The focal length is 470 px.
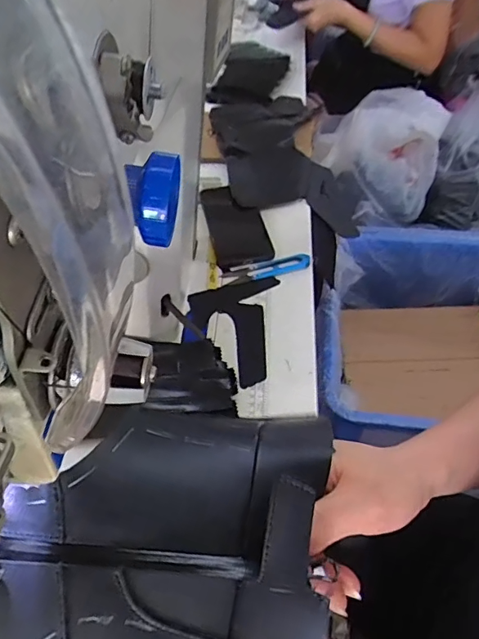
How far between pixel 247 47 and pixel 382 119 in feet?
1.148

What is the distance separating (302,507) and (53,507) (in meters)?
0.120

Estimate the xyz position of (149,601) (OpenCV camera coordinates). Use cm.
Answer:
(-4.1, 12.8, 21.4)

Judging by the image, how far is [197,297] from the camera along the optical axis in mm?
578

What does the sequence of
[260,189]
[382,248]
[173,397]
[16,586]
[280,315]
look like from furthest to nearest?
[382,248]
[260,189]
[280,315]
[173,397]
[16,586]

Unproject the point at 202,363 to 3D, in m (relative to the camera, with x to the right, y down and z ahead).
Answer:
(-0.038, 0.045, 0.485)

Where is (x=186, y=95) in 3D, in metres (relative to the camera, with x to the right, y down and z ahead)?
(-0.050, -0.214, 0.449)

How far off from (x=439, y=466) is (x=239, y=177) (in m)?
0.548

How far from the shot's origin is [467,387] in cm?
88.6

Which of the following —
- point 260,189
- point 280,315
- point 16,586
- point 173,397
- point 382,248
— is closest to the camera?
point 16,586

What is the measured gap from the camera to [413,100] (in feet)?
3.260

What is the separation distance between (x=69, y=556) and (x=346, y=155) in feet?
2.997

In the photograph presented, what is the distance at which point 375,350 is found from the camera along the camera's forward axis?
918 millimetres

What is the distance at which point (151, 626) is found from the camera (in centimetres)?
21.0

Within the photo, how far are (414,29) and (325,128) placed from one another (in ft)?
0.950

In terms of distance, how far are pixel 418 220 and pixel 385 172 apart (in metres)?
0.151

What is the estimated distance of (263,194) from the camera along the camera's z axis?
710 millimetres

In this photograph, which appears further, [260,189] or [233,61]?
[233,61]

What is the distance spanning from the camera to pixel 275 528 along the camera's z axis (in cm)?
22.4

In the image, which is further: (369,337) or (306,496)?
(369,337)

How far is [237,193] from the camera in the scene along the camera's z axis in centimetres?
69.5

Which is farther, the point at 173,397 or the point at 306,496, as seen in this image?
the point at 173,397

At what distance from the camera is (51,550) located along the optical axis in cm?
22.0
